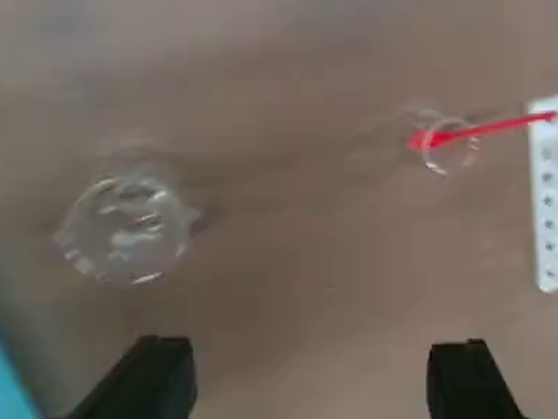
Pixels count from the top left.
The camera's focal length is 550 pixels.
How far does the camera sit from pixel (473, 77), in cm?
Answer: 49.3 cm
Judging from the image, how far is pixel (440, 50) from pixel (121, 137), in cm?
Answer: 28.6 cm
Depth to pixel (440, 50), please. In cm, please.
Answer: 47.8 cm
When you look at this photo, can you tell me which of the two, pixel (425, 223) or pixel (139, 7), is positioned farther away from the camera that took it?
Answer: pixel (425, 223)
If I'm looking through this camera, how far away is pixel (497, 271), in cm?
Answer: 57.7 cm
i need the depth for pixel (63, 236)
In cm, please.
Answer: 47.8 cm
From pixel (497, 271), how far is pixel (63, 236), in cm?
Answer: 42.7 cm
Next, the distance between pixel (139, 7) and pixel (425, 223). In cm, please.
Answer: 32.3 cm
